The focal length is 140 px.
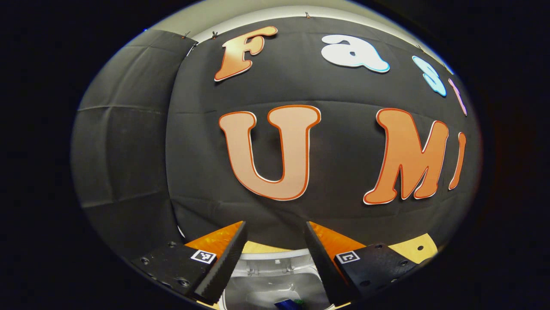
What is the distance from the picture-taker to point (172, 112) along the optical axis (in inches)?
20.15

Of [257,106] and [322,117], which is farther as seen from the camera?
[257,106]

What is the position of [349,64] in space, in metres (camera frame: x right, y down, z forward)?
(0.260, -0.365, 0.319)

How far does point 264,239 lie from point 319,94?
758 mm

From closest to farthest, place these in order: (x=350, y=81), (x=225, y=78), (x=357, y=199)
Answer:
1. (x=350, y=81)
2. (x=357, y=199)
3. (x=225, y=78)

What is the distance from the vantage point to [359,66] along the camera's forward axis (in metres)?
0.31

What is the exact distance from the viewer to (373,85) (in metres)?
0.30

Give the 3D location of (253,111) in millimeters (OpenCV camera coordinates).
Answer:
(-71, -176, 445)

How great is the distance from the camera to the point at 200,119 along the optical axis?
51.1cm

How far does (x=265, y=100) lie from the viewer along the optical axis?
0.42m

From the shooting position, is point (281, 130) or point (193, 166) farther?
point (193, 166)

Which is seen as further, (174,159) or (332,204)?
(174,159)

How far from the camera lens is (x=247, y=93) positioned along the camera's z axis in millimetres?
447

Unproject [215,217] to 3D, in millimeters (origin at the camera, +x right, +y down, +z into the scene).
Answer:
(-284, 334, 566)

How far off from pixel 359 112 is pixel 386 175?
0.768ft

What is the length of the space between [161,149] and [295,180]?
0.64 meters

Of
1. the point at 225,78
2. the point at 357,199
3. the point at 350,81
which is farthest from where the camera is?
the point at 225,78

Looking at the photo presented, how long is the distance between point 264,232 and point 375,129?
0.65 metres

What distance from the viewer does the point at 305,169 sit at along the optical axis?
1.339 ft

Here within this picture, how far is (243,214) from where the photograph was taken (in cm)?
53.5

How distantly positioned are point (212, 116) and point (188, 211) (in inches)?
21.86

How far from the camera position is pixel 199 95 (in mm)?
508

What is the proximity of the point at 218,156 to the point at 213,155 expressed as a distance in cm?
2.4
